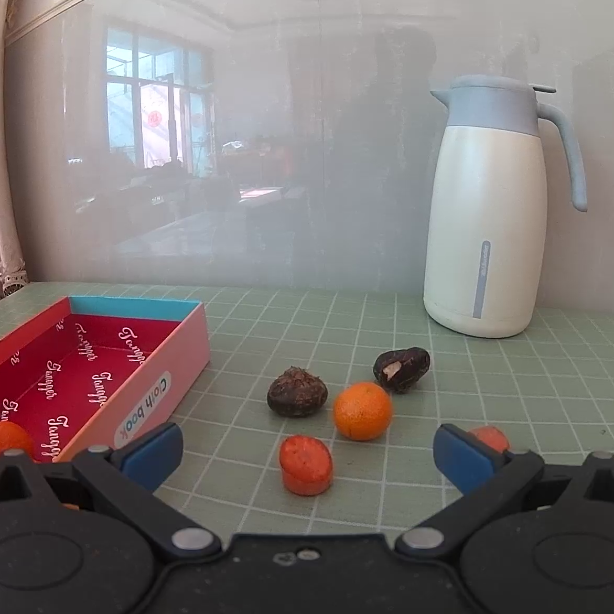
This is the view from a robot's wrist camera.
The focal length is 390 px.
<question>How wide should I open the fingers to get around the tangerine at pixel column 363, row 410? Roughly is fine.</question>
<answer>37 mm</answer>
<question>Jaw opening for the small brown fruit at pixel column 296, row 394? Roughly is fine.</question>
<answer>37 mm</answer>
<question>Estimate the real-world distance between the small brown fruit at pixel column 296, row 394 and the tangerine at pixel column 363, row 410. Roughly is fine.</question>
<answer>50 mm</answer>
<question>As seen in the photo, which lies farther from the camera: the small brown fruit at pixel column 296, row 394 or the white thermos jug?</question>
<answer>the white thermos jug</answer>
